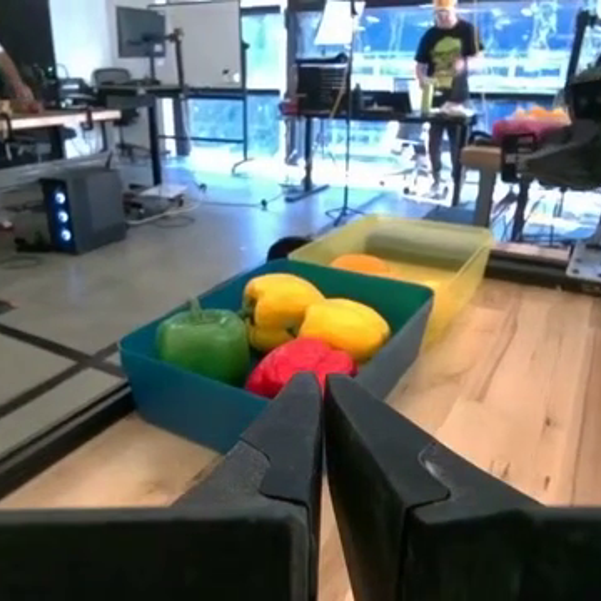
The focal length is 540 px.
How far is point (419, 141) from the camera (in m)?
4.761
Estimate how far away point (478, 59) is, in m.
3.860
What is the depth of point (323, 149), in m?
5.141
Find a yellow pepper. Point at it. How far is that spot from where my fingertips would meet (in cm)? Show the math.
Where the fingertips would meet: pixel (320, 400), depth ≈ 11.0 cm
Yellow pepper: pixel (344, 324), depth ≈ 44.9 cm
Forward = object depth - fingertip depth = 44.9 - 11.0 = 33.9 cm
Right of the fingertips ≈ 5.1 cm
Down from the fingertips ≈ -0.4 cm
Straight-line distance = √(forward² + right² + down²) = √(33.9² + 5.1² + (-0.4)²) = 34.3 cm
